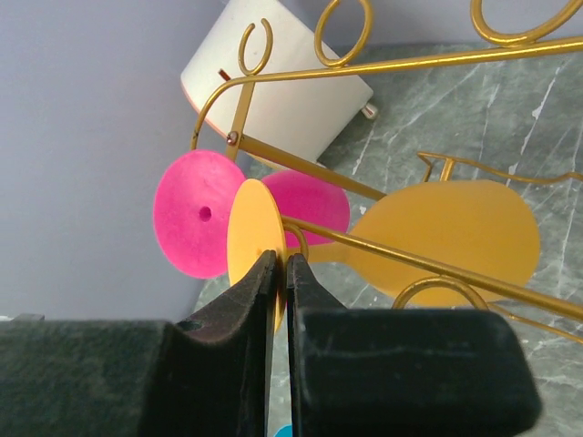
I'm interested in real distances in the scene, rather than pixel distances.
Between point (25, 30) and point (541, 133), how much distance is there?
707 millimetres

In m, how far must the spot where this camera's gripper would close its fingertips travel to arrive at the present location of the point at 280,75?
0.111

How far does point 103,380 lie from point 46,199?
69.5 cm

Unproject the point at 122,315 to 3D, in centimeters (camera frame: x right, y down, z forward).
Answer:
(-36.7, 20.8, 74.2)

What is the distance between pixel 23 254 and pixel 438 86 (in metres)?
0.716

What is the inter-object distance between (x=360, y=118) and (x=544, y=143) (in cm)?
27.5

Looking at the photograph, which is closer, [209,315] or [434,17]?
[209,315]

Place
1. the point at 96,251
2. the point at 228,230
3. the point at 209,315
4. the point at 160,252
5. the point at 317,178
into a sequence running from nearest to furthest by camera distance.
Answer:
the point at 209,315
the point at 228,230
the point at 317,178
the point at 96,251
the point at 160,252

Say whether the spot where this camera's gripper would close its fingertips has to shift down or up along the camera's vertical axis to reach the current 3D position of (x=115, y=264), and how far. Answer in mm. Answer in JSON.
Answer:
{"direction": "down", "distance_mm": 79}

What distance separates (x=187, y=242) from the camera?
0.710ft

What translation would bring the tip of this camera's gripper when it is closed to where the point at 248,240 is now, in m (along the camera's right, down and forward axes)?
(-0.022, -0.004, 0.029)

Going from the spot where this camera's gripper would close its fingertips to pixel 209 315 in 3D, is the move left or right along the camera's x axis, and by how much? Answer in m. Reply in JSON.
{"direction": "left", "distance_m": 0.018}

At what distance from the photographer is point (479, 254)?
20.5cm

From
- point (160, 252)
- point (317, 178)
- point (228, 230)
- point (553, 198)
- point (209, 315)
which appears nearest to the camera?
point (209, 315)

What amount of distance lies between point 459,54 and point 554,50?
0.030 m

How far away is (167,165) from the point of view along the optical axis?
0.704m

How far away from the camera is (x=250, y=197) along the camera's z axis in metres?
0.177

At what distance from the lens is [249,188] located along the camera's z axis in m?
0.179

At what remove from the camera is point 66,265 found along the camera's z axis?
2.114ft

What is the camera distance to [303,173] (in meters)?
0.272

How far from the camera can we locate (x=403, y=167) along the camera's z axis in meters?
0.521

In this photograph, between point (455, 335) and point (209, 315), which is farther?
point (209, 315)

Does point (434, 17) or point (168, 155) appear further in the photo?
point (168, 155)

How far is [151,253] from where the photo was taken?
74.1 cm

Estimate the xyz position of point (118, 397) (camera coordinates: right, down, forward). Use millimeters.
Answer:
(-16, 16, 31)

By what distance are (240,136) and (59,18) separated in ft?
1.684

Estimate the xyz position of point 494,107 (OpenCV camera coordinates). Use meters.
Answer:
(0.249, -0.137, 0.451)
